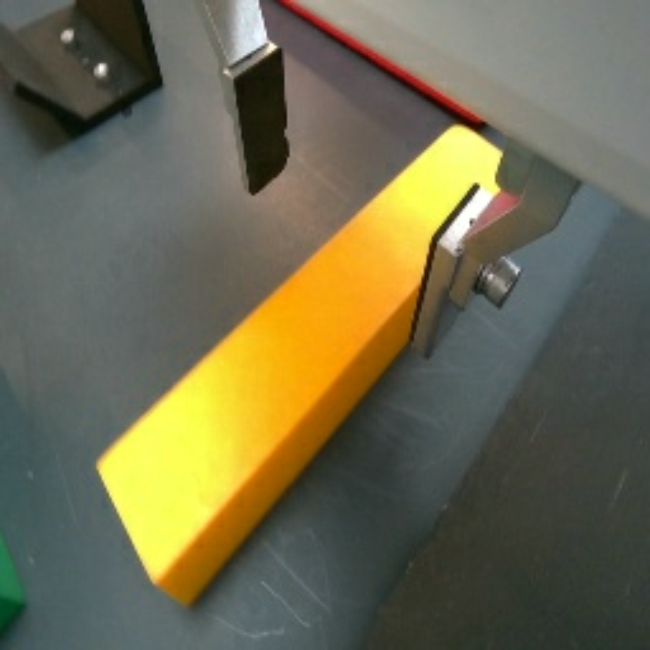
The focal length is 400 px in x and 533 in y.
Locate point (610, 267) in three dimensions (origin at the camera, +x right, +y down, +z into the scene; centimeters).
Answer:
(13.9, -2.0, 18.6)

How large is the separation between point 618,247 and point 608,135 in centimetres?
18.4

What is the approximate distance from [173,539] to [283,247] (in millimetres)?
128

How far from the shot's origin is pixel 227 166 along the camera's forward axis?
0.243 metres

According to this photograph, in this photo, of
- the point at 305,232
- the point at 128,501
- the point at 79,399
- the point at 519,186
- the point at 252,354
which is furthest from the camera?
the point at 305,232

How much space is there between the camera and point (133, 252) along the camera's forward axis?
21.3cm

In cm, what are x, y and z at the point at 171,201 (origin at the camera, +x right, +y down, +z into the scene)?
(-8.5, -5.4, 23.0)

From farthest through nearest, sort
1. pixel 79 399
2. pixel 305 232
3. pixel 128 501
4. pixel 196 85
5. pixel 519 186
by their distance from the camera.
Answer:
pixel 196 85 → pixel 305 232 → pixel 79 399 → pixel 128 501 → pixel 519 186

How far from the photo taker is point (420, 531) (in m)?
0.152

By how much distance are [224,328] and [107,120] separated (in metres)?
0.159

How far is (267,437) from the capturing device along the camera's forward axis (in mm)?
130

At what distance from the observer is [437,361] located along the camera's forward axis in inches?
7.24

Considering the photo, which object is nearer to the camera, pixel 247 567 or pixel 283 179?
pixel 247 567

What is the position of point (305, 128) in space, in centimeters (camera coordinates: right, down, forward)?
(-0.8, -9.7, 25.9)

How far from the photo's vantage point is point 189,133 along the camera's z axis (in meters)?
0.257

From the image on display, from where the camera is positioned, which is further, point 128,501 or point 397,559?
point 397,559

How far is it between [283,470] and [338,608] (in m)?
0.042

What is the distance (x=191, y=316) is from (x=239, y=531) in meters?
0.088

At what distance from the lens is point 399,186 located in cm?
18.2

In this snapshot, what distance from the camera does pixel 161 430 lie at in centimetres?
13.1

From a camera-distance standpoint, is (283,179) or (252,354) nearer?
(252,354)

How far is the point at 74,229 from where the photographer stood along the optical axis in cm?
22.0

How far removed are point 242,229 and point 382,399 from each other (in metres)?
0.105
